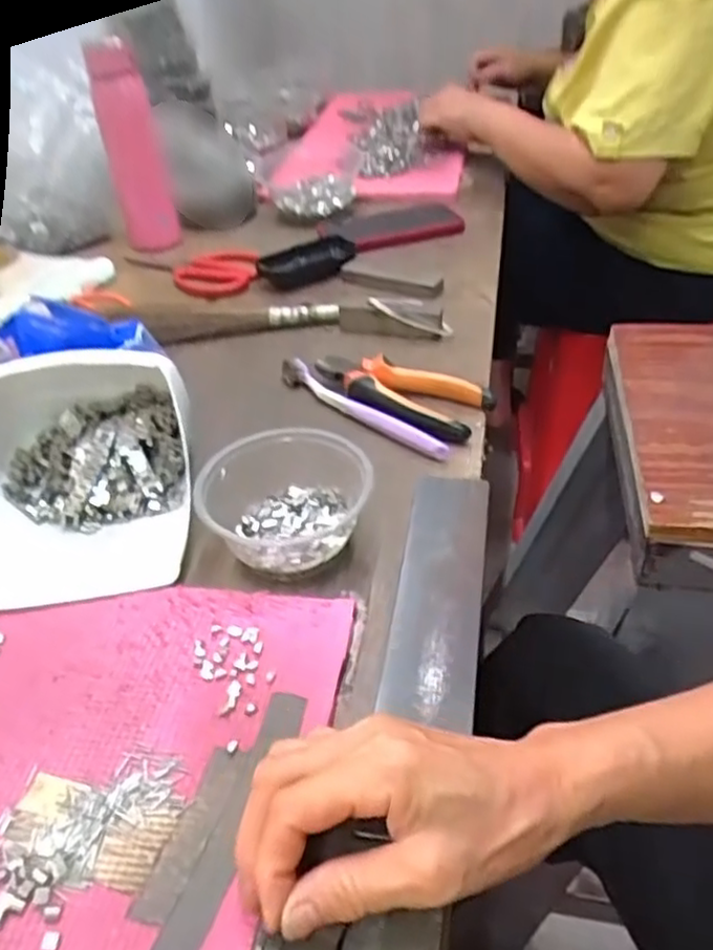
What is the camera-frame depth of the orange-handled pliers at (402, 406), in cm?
57.9
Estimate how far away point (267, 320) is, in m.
0.67
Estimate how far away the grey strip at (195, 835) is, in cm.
32.1
